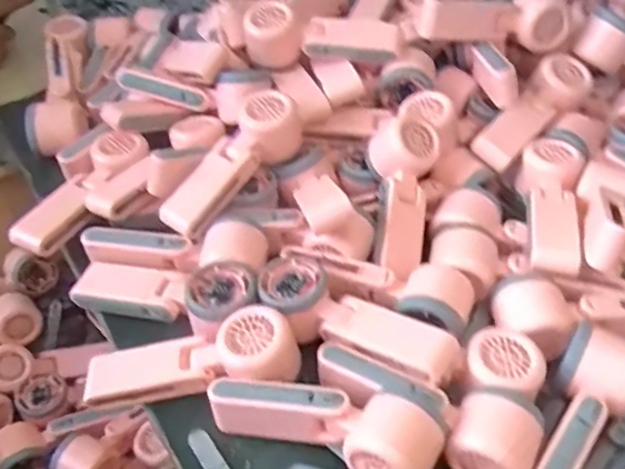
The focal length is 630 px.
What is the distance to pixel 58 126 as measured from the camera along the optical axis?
676 millimetres

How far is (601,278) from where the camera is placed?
52.6cm

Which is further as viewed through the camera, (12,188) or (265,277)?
(12,188)

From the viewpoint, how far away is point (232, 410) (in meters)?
0.461

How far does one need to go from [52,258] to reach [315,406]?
514 millimetres

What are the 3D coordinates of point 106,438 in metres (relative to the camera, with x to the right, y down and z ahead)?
(-0.236, 0.233, 0.719)

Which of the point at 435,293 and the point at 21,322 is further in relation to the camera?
the point at 21,322

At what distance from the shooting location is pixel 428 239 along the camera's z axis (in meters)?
0.583

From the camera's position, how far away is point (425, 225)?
1.913 feet

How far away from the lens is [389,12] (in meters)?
0.772

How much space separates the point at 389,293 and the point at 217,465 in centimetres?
19.4

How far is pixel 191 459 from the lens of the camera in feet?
1.532

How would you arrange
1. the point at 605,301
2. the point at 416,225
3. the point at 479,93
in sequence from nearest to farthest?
the point at 605,301 → the point at 416,225 → the point at 479,93

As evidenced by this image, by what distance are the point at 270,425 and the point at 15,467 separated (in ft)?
1.340

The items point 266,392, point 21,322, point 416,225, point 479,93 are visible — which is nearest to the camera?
point 266,392

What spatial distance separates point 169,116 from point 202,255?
0.606 ft

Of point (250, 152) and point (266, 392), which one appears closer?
point (266, 392)

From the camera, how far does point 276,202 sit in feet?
2.012

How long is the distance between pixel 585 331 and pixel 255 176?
31.9 cm

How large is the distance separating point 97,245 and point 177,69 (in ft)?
0.764

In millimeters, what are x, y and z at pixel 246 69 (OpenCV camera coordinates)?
(-72, -180, 685)

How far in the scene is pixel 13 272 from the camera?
81.2cm

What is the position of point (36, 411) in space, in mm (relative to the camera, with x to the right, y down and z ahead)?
(-323, 207, 734)
